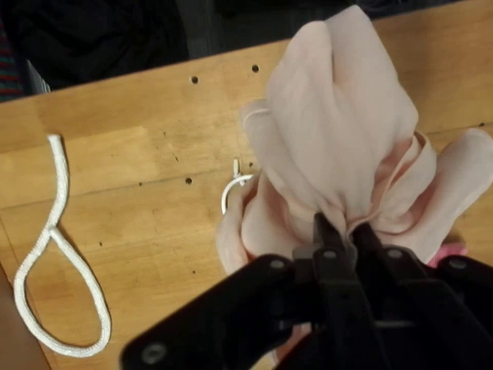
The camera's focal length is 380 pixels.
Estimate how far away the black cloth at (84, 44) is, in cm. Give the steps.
Physical size ≈ 57.0 cm
Edges: (13, 44), (186, 44)
Apparent size = 186 - 13 = 173 px
Depth = focal length · physical size / apparent size = 380 · 57.0 / 173 = 125.2 cm
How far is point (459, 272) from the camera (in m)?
0.116
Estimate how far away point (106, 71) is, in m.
1.306
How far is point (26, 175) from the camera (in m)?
0.543
